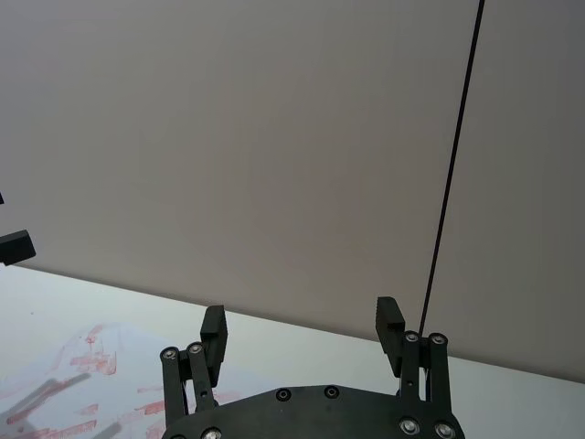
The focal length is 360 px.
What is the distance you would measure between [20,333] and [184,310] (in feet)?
0.658

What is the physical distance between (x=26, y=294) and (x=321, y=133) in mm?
486

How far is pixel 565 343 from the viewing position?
37.4 centimetres

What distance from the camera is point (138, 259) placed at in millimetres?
527

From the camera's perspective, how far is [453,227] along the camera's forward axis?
365 millimetres

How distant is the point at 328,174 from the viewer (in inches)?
15.18

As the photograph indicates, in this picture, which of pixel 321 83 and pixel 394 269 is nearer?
pixel 321 83

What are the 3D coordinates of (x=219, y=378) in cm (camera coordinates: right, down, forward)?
(-7.9, 17.5, 39.6)

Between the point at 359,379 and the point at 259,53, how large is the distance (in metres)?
0.361

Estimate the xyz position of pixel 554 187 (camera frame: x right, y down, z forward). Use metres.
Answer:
(0.236, -0.029, 0.320)

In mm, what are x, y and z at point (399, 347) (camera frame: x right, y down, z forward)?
(43, 51, 143)

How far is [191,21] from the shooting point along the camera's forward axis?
1.203 feet

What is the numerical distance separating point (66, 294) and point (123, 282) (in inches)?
3.09

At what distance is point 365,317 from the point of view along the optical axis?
0.443 m

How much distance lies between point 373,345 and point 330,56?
33.1 cm

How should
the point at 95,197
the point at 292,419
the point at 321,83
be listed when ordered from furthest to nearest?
the point at 95,197 > the point at 321,83 > the point at 292,419

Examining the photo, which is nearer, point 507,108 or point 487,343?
point 507,108

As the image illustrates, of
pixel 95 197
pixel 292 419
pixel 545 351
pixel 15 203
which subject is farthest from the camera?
pixel 15 203

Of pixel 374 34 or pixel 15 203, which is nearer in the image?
pixel 374 34

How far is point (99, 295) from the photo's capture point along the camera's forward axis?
1.712 feet

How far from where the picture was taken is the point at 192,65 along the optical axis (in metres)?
0.385

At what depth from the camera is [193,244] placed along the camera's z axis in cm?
48.5

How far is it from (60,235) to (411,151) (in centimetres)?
52.7
